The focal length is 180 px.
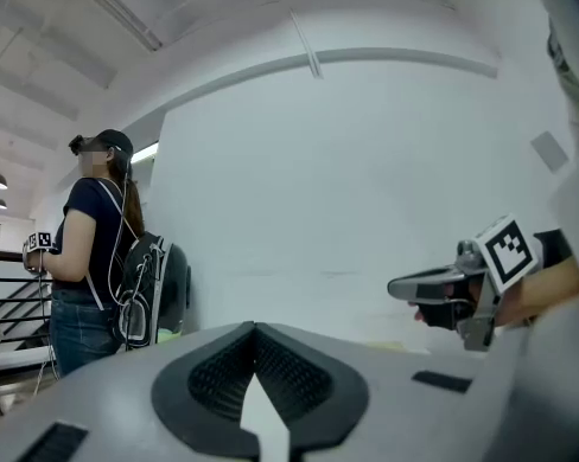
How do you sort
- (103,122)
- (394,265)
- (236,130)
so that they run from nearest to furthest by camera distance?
1. (394,265)
2. (236,130)
3. (103,122)

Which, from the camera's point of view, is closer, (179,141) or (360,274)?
(360,274)

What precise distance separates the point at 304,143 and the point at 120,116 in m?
1.821

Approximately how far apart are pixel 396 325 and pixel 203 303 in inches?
30.99

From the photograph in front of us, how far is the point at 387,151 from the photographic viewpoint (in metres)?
0.686

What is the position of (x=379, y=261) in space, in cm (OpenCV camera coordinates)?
(32.5, 10.7, 63.1)

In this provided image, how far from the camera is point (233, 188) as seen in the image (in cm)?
76.6

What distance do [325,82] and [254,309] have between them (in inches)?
44.78

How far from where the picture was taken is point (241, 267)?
2.314 ft

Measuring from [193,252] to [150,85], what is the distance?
166.0 cm

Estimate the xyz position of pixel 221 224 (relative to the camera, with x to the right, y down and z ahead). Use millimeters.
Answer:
(-298, -30, 748)

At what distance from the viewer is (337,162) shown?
0.710 m

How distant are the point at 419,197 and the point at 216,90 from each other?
1241 mm

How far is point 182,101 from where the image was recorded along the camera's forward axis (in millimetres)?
936

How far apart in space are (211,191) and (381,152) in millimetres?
763

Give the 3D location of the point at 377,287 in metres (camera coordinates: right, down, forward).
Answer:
(0.321, 0.198, 0.618)

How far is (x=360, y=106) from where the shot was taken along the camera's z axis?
2.409 feet

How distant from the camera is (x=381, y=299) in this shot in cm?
60.8

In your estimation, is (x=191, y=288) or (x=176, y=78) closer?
(x=191, y=288)

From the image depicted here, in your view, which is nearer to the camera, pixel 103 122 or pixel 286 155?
pixel 286 155

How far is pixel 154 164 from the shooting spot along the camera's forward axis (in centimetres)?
89.5

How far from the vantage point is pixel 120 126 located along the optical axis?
3.369 feet

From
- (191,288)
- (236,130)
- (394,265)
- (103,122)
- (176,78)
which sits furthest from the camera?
(103,122)
